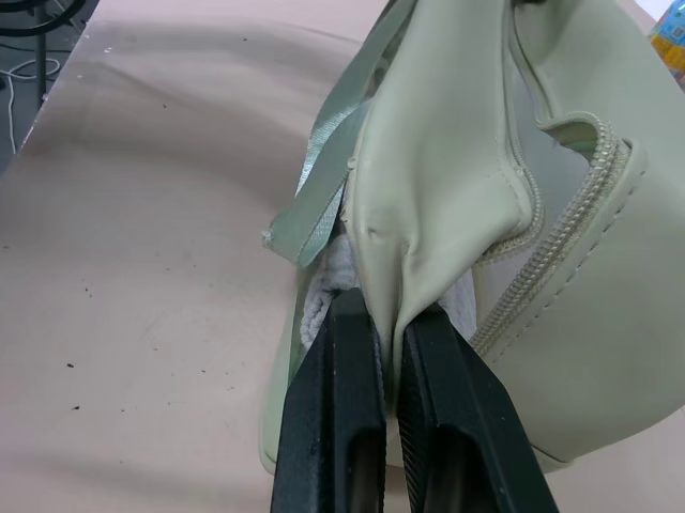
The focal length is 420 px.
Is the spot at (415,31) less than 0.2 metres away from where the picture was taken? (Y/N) Y
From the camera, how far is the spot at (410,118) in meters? 0.087 metres
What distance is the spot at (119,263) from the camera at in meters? 0.209 metres
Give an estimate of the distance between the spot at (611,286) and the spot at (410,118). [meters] 0.052 metres
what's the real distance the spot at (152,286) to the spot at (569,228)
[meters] 0.185 metres
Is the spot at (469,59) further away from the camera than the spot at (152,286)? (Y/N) N
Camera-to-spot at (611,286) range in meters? 0.082 metres
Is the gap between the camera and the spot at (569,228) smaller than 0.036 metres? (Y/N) N
